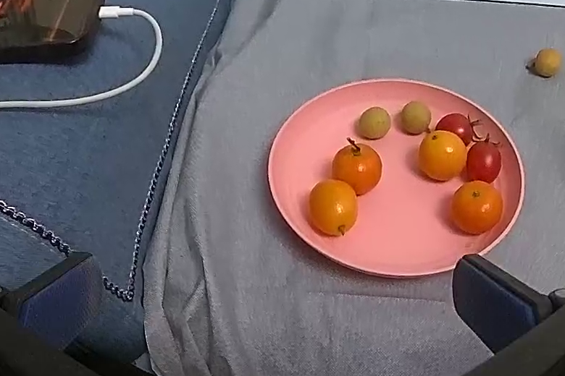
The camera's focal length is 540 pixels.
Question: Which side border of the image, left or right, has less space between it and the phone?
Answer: Left.

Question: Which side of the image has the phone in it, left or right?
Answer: Left.

